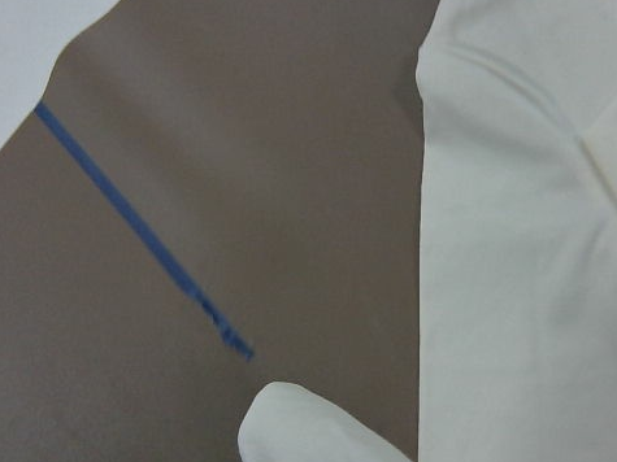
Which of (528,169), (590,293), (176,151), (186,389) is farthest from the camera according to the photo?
(176,151)

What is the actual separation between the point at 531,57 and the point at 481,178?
0.249ft

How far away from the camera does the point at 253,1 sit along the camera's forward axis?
41.3cm

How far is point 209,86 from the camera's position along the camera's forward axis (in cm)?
41.5

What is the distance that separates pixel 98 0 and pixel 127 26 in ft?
0.62

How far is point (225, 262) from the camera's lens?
390 mm

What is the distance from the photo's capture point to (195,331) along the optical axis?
0.39 meters

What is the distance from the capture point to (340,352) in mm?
353

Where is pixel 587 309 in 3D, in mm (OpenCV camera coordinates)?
(145, 41, 306)

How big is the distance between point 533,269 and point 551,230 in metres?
0.02

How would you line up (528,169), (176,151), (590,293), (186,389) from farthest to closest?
(176,151)
(186,389)
(528,169)
(590,293)

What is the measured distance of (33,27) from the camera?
2.072 ft

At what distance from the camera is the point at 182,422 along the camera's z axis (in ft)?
1.26

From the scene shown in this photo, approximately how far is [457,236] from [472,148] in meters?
0.05

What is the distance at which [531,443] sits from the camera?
1.008ft

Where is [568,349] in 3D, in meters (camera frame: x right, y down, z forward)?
(0.134, 0.062, 0.307)

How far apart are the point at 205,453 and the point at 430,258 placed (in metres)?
0.18

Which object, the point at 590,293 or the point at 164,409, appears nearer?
the point at 590,293

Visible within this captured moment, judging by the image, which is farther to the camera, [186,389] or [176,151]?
[176,151]

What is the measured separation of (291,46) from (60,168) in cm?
19.3

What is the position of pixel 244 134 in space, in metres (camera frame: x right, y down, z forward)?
(-0.042, -0.064, 0.399)

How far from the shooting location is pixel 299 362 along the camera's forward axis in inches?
14.23

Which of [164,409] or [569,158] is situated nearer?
[569,158]
